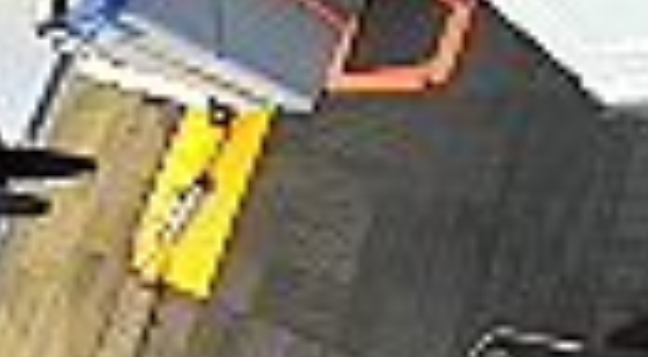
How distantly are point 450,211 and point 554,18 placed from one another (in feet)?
1.695

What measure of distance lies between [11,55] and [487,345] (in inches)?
70.45

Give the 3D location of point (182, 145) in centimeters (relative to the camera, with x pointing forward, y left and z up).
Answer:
(236.7, 48.1, 12.0)

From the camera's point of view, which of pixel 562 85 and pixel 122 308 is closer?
pixel 562 85

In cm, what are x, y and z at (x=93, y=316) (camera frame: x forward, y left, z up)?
(247.8, 80.5, -48.8)

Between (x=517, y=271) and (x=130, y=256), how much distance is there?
1.621m

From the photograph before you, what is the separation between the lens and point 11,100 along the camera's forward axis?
209.5cm

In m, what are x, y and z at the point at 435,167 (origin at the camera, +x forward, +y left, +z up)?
(1.403, -0.247, 0.024)

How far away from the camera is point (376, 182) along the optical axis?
1.542 metres

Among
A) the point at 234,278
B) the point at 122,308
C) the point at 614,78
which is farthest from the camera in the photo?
the point at 122,308

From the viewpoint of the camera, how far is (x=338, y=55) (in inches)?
70.02

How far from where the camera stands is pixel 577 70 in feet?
3.488

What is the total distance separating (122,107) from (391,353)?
2090mm

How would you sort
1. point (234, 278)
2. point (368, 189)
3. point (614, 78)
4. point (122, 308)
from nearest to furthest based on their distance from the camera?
point (614, 78)
point (368, 189)
point (234, 278)
point (122, 308)

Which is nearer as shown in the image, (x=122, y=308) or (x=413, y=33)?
(x=413, y=33)

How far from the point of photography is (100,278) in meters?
2.536

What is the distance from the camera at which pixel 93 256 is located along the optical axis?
8.789 ft

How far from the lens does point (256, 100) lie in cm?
199.8

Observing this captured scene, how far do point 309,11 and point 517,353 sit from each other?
1.163m

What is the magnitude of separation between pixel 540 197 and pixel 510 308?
0.213 metres

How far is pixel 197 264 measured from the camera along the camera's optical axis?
2025mm

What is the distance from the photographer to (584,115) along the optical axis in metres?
1.151

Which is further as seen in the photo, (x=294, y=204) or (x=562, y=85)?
(x=294, y=204)
